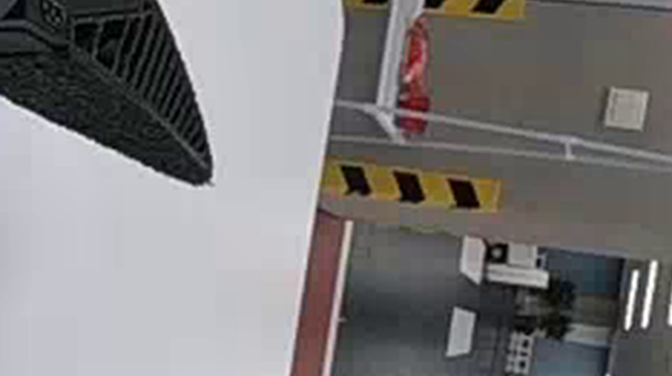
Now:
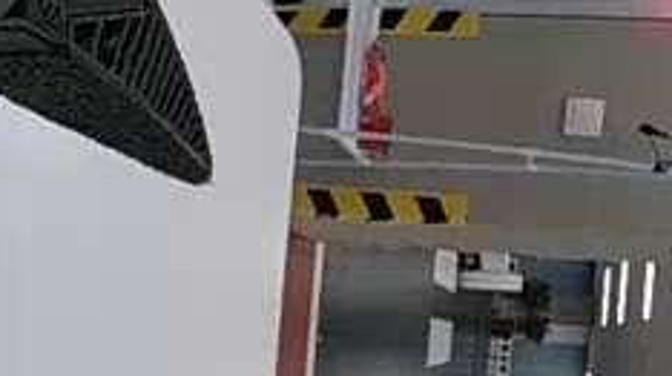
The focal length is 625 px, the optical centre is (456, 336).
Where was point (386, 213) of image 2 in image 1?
[417, 195]
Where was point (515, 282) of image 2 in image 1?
[541, 278]
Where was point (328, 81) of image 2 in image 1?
[369, 57]
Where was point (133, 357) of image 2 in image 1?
[146, 295]
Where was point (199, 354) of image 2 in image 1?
[217, 302]
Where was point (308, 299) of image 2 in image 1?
[333, 278]
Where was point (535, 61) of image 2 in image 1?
[580, 48]
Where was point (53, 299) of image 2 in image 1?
[61, 220]
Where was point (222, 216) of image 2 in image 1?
[251, 159]
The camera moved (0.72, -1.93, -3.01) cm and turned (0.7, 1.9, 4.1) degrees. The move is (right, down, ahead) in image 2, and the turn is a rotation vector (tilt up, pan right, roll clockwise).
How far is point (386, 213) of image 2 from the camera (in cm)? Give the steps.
In image 1: (417, 195)
Lens distortion: small
Corrected for the turn = (417, 195) rotated by (-0.7, -1.9, -4.1) degrees = (387, 206)
Parallax in y = 206 - 213 = -7 px, too small to triangulate
Estimated depth ≈ 212.9 cm
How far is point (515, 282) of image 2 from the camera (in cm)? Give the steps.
In image 1: (541, 278)
Lens distortion: small
Corrected for the turn = (541, 278) rotated by (-0.7, -1.9, -4.1) degrees = (516, 281)
Parallax in x = 516 - 515 = 1 px, too small to triangulate
Estimated depth ≈ 892.2 cm
